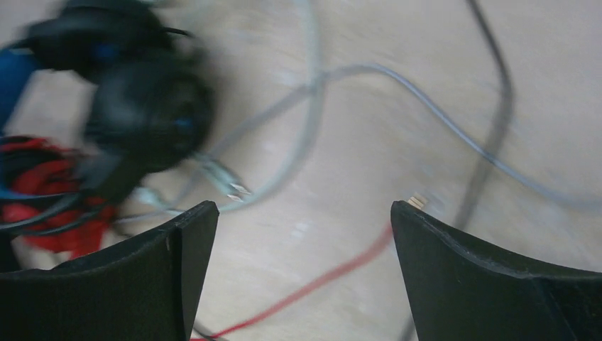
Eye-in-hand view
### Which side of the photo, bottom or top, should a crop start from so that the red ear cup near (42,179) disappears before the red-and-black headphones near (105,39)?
Bottom.

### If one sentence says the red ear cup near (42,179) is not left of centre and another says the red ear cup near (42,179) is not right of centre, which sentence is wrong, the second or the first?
The first.

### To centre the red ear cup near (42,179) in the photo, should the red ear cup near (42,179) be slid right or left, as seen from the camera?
Right.

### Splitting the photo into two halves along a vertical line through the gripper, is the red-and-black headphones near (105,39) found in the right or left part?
Left.

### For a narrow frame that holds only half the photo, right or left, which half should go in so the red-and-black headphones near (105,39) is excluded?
Right.

